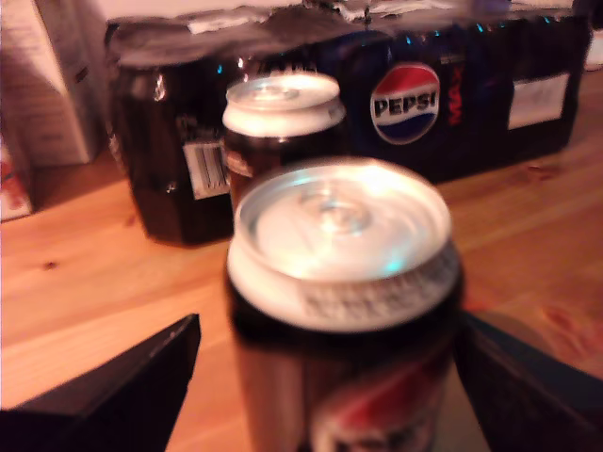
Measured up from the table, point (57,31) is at 12 centimetres.
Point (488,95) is 7 centimetres above the table.
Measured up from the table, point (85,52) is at 9 centimetres.
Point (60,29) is 12 centimetres above the table.
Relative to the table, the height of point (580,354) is 0 centimetres.
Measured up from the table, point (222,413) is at 0 centimetres.
